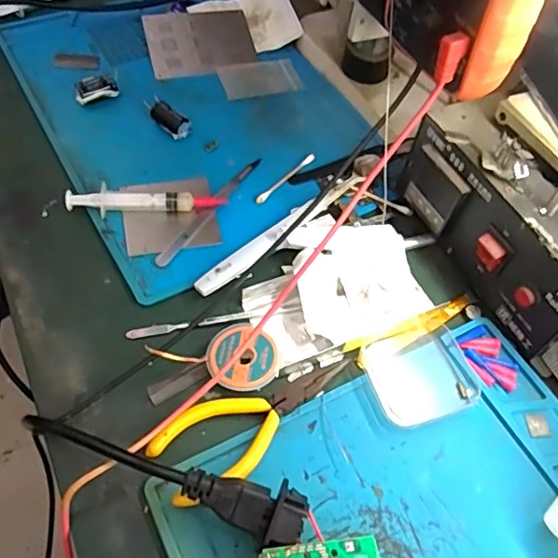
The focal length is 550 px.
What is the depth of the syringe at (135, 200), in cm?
40.6
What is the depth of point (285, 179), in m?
0.44
